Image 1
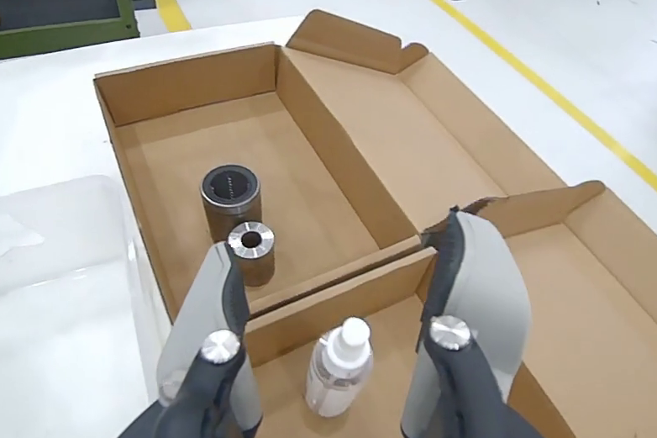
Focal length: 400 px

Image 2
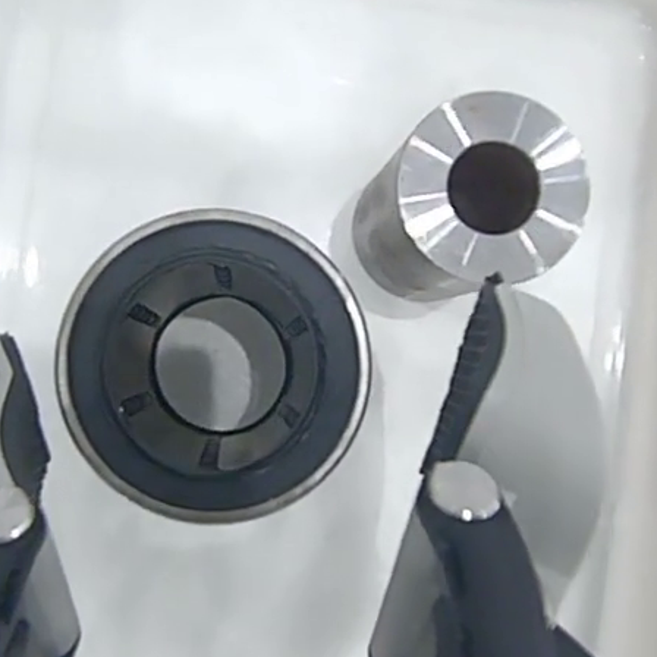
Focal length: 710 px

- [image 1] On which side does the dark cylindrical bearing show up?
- left
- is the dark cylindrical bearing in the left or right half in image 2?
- left
